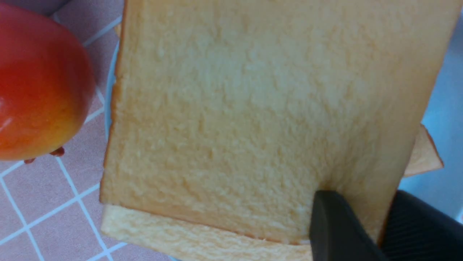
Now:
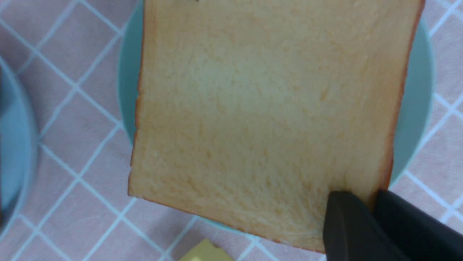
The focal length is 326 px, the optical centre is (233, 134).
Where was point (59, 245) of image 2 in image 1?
out of view
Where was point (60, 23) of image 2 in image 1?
out of view
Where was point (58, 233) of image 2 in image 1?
out of view
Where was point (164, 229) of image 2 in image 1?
out of view
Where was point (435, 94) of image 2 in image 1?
out of view
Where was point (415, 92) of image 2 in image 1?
out of view
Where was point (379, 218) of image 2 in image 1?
on the gripper
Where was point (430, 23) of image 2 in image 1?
out of view
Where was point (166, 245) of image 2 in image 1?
out of view
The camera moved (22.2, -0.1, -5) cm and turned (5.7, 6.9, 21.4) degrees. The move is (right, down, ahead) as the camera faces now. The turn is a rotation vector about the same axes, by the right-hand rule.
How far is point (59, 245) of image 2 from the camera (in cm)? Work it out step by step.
In image 1: out of view, so can't triangulate
Estimated depth ≈ 23.4 cm
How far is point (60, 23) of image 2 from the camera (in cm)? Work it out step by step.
In image 1: out of view, so can't triangulate
Estimated depth ≈ 24.3 cm
